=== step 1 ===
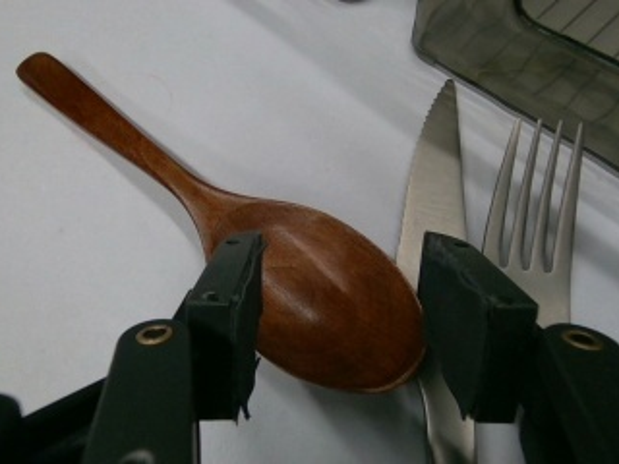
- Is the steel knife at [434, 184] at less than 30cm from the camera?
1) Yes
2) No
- 1)
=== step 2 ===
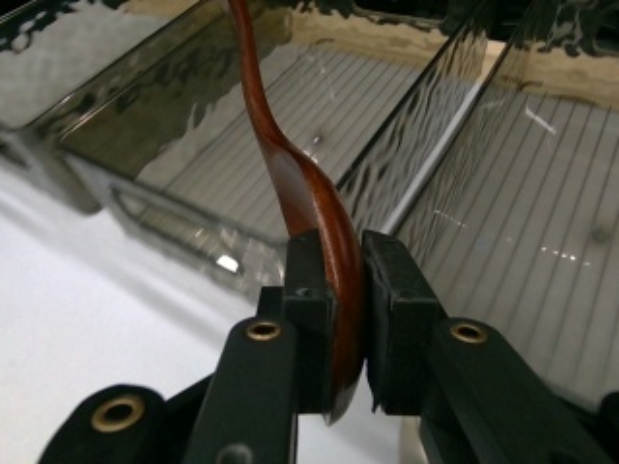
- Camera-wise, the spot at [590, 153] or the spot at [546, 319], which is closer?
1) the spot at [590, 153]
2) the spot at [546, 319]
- 2)
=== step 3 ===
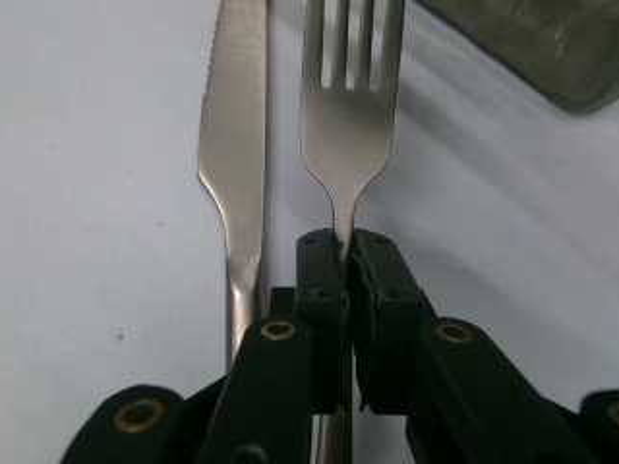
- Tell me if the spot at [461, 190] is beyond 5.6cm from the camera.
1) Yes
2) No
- 1)
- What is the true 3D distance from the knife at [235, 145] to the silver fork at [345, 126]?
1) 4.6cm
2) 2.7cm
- 1)
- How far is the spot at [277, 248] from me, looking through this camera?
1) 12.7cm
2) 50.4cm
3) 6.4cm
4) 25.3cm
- 1)
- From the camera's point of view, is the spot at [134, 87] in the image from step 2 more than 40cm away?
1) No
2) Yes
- 1)
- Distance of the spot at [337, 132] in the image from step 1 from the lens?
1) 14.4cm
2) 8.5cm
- 1)
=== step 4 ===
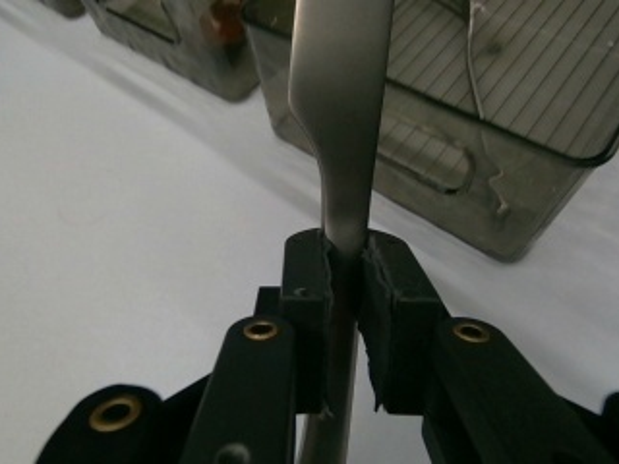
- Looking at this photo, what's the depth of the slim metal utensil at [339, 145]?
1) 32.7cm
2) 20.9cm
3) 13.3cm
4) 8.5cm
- 4)
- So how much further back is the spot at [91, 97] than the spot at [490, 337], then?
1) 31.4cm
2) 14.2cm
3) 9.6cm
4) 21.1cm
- 4)
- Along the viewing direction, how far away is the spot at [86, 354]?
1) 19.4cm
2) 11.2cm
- 1)
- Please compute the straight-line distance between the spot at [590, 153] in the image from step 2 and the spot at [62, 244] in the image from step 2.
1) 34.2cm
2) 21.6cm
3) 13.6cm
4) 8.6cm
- 1)
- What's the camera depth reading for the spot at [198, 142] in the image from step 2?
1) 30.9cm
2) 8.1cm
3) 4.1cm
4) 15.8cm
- 1)
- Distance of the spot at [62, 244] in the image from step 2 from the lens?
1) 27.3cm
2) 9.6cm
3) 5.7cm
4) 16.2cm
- 1)
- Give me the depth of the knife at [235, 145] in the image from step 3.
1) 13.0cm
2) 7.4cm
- 1)
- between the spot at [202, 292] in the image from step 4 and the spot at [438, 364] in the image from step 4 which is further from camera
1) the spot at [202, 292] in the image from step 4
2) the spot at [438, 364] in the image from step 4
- 1)
